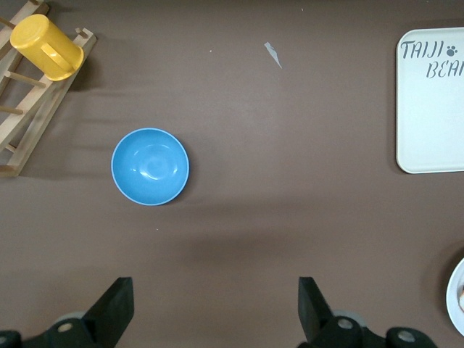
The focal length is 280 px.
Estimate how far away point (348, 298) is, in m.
0.561
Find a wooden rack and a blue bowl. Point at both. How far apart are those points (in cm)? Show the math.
Wooden rack: pixel (38, 106), depth ≈ 47.2 cm
Blue bowl: pixel (150, 159), depth ≈ 51.8 cm
Gap in the image plane ≈ 19.8 cm
Depth gap = 51.8 − 47.2 = 4.6 cm
Total distance = √(gap in the image plane² + depth gap²) = √(19.8² + 4.6²) = 20.3 cm
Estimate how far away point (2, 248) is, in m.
0.544
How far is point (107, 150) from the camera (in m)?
0.530
